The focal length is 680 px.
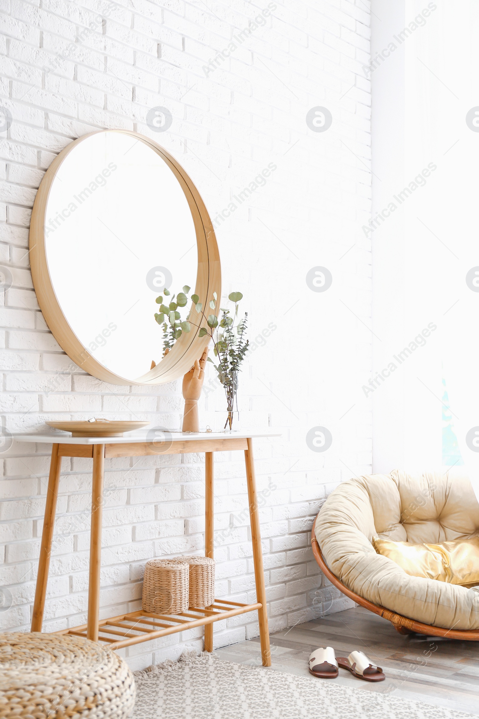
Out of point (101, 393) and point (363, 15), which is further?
point (363, 15)

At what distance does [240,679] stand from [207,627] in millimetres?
291

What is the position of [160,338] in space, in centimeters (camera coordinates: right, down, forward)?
(-26, -7, 229)

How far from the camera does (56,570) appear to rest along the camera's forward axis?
6.34ft

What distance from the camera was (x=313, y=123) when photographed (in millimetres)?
3131

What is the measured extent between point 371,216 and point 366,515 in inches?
60.9

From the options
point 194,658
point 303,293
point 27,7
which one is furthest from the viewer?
point 303,293

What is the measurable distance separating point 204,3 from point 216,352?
4.31ft

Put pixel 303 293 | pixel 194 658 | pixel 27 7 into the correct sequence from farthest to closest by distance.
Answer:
pixel 303 293 → pixel 194 658 → pixel 27 7

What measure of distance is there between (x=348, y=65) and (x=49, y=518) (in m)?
2.64

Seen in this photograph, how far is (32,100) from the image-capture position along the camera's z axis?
1.92 meters

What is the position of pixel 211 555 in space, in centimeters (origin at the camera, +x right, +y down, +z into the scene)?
(-10, 69, 239)

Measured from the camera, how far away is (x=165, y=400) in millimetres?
2332

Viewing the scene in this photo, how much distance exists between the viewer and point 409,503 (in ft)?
9.82

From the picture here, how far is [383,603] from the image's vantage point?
2.38 m

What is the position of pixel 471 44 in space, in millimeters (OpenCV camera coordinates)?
(1030, -1396, 3029)

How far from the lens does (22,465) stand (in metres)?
1.86

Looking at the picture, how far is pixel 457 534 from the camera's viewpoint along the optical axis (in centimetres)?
292

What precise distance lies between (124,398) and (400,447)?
167 cm

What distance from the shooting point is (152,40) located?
2326 mm

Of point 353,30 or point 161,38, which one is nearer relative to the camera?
point 161,38

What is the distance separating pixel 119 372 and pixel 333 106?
74.2 inches

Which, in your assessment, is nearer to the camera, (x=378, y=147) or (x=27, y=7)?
(x=27, y=7)
